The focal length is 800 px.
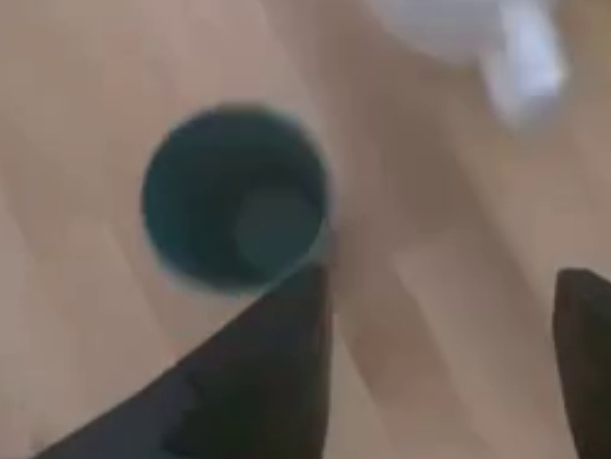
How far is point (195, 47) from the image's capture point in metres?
0.499

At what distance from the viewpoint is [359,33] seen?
0.487 metres

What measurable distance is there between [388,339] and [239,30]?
21.1 cm

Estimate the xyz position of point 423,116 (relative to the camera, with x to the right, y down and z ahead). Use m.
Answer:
(0.072, -0.068, 0.475)

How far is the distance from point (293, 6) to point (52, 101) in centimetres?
16.0

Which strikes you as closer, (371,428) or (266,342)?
(266,342)

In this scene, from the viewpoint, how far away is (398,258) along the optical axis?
1.526ft

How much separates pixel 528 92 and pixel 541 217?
8.2cm

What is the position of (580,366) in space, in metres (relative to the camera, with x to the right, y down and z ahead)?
(0.033, 0.016, 0.093)

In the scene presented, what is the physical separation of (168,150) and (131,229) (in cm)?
14.1

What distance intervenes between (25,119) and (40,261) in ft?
0.294

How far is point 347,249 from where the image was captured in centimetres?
47.0

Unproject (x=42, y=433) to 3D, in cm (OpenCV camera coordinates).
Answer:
(-14.9, 11.6, 47.9)

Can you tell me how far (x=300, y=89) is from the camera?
0.487 m

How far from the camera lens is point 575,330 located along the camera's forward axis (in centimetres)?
9.5

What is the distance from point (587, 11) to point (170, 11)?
276 millimetres

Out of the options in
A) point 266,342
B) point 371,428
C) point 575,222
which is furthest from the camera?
point 371,428

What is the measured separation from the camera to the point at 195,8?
19.81 inches

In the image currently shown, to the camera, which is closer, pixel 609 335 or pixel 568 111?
pixel 609 335

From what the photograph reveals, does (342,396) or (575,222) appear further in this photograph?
(342,396)

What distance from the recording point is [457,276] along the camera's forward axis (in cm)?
45.9

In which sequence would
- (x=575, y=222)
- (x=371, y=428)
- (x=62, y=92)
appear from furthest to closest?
(x=62, y=92), (x=371, y=428), (x=575, y=222)

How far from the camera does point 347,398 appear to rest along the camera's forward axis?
1.505ft
